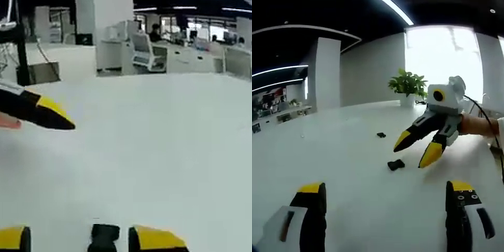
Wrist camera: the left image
**Question:** From the surface at 6,223, how far is the surface at 217,166?
**Answer:** ~0.230 metres

**Question:** What's the depth to the surface at 202,22?
**Answer:** ~4.963 metres

**Question:** Depth estimate for the surface at 105,44, please.
**Answer:** ~4.539 metres

**Question:** Tell me how far into the scene the surface at 23,169 sits, measured from the camera.
**Answer:** ~0.212 metres

**Question:** Camera-to-surface at 151,55 range?
**Answer:** ~3.255 metres

**Question:** The surface at 151,55 and the surface at 202,22: distance?
**Answer:** ~2.848 metres

**Question:** Of the two, the surface at 181,105 and the surface at 217,166, which is closest to the camera?
**Answer:** the surface at 217,166

**Question:** How far is the surface at 6,223 from where the picture was taken?
**Answer:** ~0.142 metres

